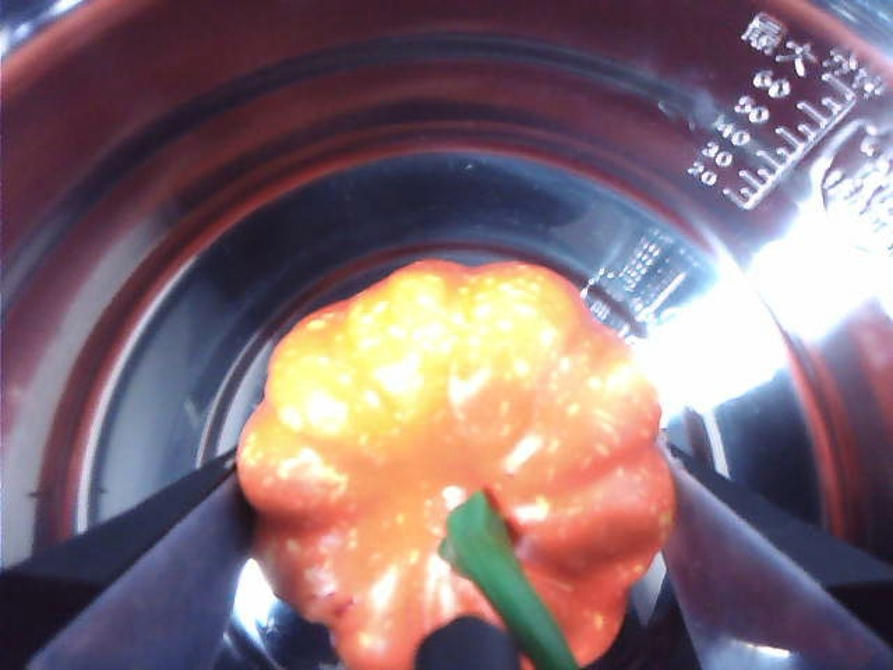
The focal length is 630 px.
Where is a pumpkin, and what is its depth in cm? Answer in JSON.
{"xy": [454, 452], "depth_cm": 10.7}
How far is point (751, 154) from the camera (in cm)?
14.3
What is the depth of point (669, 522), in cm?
11.5
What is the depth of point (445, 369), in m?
0.106
